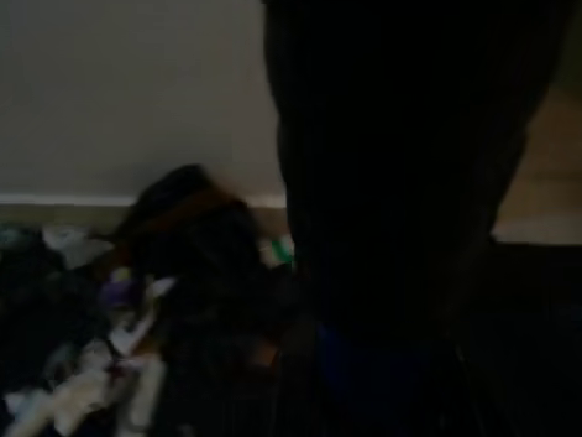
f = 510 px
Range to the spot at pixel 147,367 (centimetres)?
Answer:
Around 84.6 centimetres
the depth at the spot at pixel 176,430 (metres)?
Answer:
Around 0.774 metres
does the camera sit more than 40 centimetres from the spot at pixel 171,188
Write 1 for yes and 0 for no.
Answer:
1
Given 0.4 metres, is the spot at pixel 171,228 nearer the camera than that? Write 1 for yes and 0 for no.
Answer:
0
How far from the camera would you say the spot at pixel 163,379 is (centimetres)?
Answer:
Around 82.9 centimetres
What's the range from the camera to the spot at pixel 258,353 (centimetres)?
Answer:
Around 82.7 centimetres
